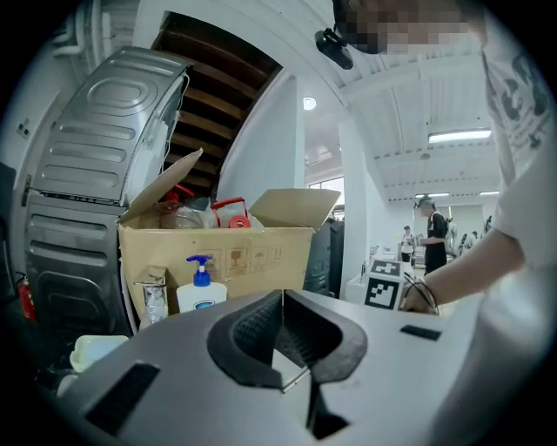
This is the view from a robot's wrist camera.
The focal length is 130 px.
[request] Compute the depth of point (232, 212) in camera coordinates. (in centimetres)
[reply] 40.4 centimeters.
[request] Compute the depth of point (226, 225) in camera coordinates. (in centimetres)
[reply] 38.5 centimeters.
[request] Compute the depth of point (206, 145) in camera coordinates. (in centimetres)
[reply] 139.8 centimeters.
